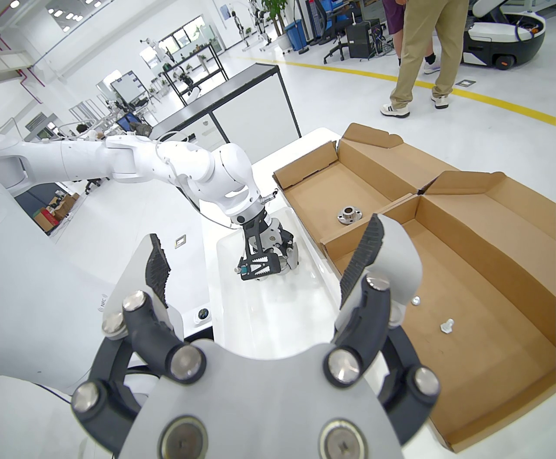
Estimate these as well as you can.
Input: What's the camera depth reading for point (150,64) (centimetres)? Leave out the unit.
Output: 479.1
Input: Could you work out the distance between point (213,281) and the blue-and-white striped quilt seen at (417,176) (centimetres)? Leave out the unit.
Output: Not found.
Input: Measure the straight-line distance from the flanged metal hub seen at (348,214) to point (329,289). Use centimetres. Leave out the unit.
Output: 18.1
